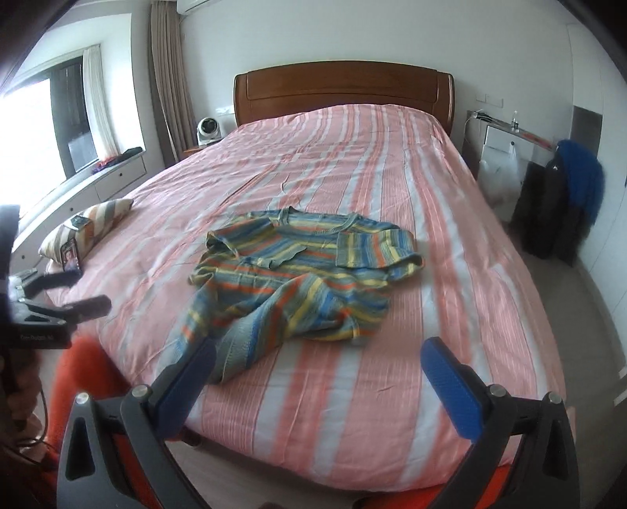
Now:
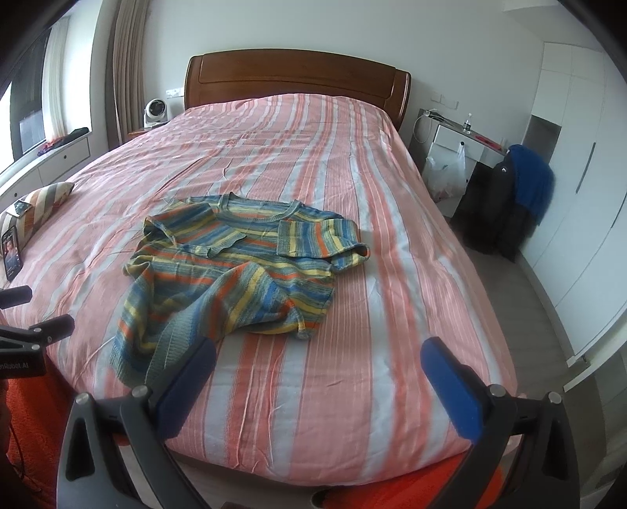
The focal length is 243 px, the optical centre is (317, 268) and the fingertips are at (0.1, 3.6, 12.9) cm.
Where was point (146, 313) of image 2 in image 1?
[209, 319]
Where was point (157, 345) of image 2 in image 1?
[219, 348]
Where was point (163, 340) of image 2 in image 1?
[224, 343]
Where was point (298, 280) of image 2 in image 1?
[355, 290]
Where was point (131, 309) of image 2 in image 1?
[195, 315]
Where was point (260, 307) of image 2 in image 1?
[317, 315]
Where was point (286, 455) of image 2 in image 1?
[330, 456]
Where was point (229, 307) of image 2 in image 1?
[289, 315]
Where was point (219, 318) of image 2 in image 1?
[278, 324]
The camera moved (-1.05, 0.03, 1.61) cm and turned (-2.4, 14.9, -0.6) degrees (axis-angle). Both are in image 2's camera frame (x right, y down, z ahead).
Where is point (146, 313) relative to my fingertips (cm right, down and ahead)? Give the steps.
In image 1: (209, 319)
Lens distortion: too large to triangulate
Depth ≈ 25.5 cm
Right of the camera ≈ -22.4 cm
Down from the camera ≈ 5.8 cm
Offset = (right, down, depth) − fingertips = (-22.4, 5.8, 25.5) − (0.1, 3.6, 12.9) = (-22.5, 2.2, 12.6) cm
Between the fingers? no
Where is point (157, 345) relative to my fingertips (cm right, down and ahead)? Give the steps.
In image 1: (219, 348)
Lens distortion: too large to triangulate
Depth ≈ 23.7 cm
Right of the camera ≈ -19.4 cm
Down from the camera ≈ 9.3 cm
Offset = (right, down, depth) − fingertips = (-19.4, 9.3, 23.7) − (0.1, 3.6, 12.9) = (-19.5, 5.7, 10.8) cm
Between the fingers? no
